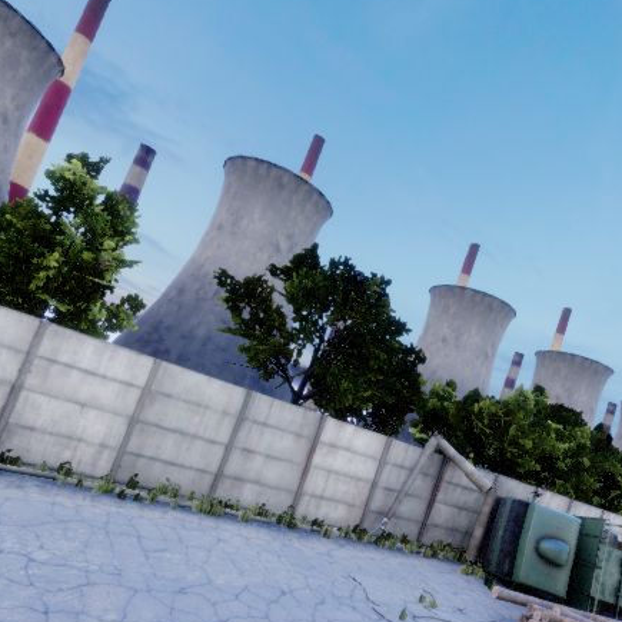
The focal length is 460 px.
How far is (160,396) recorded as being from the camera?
45.6 feet

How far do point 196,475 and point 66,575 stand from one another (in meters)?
6.43

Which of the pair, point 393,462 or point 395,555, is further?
point 393,462

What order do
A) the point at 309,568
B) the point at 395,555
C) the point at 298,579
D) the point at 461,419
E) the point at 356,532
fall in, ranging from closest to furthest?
1. the point at 298,579
2. the point at 309,568
3. the point at 395,555
4. the point at 356,532
5. the point at 461,419

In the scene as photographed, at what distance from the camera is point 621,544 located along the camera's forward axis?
1628 centimetres

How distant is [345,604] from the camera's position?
978 cm

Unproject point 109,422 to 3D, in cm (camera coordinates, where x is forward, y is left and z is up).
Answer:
(1337, 563, -326)

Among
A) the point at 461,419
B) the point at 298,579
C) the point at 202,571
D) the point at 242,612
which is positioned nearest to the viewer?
the point at 242,612

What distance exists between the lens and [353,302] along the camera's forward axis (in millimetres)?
16965

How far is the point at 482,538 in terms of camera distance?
53.9 ft

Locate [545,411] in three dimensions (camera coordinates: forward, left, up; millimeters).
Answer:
(31202, -17246, -7396)

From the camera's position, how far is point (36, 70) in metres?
87.6

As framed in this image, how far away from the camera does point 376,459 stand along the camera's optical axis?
16648 mm

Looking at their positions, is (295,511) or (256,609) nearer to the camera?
(256,609)

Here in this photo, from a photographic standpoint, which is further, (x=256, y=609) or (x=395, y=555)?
(x=395, y=555)

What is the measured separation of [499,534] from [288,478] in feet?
27.2

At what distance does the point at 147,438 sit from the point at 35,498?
3.43 m

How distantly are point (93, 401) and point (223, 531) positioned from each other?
511 cm

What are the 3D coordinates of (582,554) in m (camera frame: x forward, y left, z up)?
(14.62, -9.84, -8.81)

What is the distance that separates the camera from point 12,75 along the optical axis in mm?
83978

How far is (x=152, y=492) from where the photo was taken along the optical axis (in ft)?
41.5

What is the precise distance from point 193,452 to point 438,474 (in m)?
9.72

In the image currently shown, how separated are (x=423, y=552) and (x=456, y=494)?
3189 millimetres
